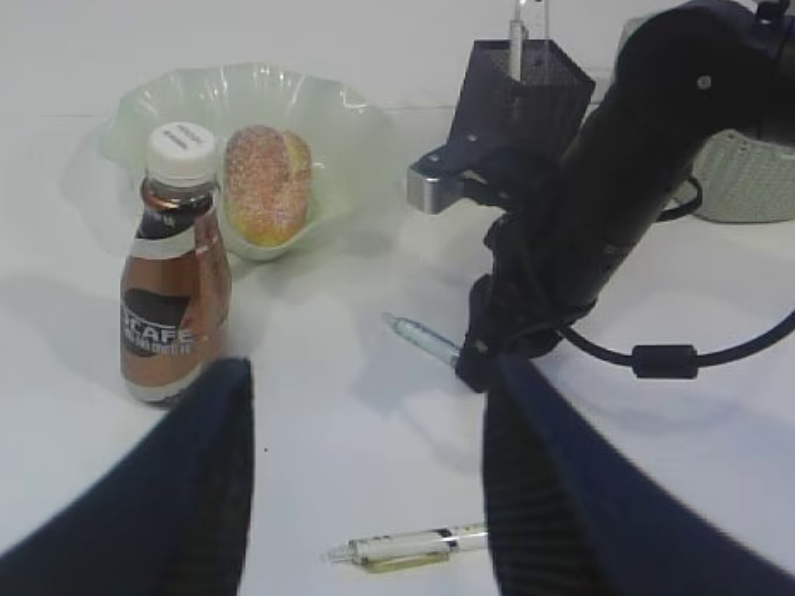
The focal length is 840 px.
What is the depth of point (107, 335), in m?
0.508
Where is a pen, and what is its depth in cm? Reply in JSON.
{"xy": [406, 327], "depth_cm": 54.8}
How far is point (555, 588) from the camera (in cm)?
8.5
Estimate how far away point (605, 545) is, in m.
0.074
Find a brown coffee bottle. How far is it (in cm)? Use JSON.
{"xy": [175, 279], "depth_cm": 41.8}
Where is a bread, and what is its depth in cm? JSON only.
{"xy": [268, 162], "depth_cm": 56.8}
